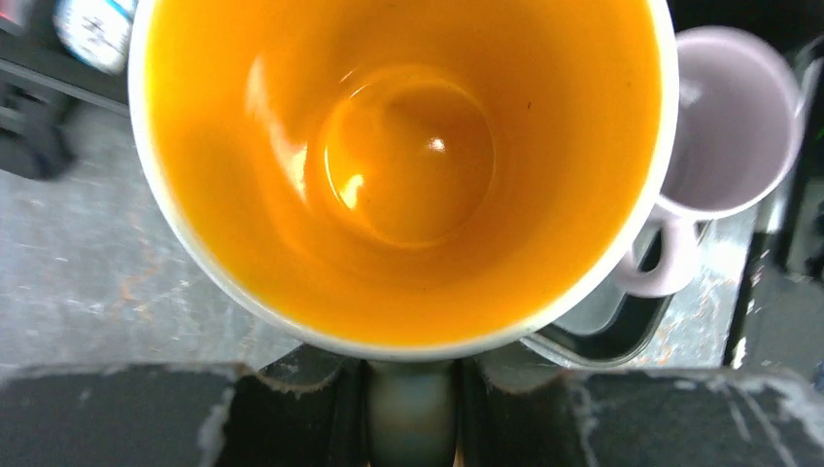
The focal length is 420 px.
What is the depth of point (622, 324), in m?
0.279
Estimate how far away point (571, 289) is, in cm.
6.9
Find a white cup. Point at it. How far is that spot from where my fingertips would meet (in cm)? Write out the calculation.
Where the fingertips would meet: at (412, 287), depth ≈ 14.9 cm
White cup: at (739, 133), depth ≈ 23.0 cm
Ahead = object depth - fingertip depth = 23.0 - 14.9 = 8.1 cm
Right of the fingertips ≈ 18.0 cm
Down from the fingertips ≈ -7.5 cm
Total distance = √(ahead² + right² + down²) = √(8.1² + 18.0² + (-7.5)²) = 21.1 cm
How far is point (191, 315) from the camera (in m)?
0.273
